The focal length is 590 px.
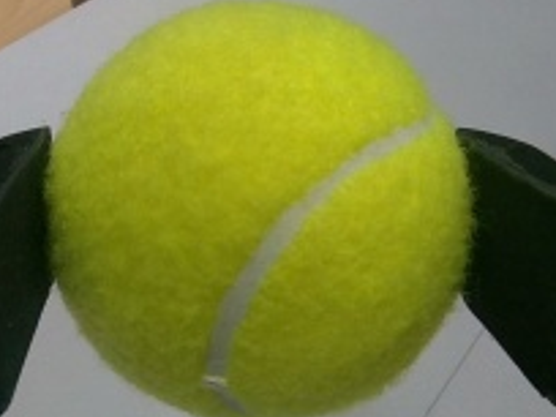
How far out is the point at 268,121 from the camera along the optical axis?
65mm

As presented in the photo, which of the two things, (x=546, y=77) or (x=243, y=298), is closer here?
(x=243, y=298)

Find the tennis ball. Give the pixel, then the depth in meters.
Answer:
(260, 208), 0.064 meters

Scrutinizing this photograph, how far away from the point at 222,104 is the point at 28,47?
12.73 inches

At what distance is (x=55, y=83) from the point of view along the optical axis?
1.073 feet

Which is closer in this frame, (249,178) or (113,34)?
(249,178)

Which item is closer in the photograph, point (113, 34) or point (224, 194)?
point (224, 194)

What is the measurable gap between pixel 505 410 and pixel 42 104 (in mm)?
272

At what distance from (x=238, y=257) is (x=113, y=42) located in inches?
12.74

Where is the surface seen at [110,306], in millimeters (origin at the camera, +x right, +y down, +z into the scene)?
(-20, 12, 70)

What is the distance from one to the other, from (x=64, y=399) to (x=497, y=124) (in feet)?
0.911

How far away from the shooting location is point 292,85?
68 mm

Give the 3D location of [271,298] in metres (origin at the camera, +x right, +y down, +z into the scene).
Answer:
(-0.001, 0.010, 0.065)

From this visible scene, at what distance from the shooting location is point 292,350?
0.068 m

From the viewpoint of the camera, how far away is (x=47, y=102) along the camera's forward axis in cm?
31.8

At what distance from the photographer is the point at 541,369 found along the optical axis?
81 mm

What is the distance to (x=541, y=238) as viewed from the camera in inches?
3.24

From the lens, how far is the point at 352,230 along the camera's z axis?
6.6cm
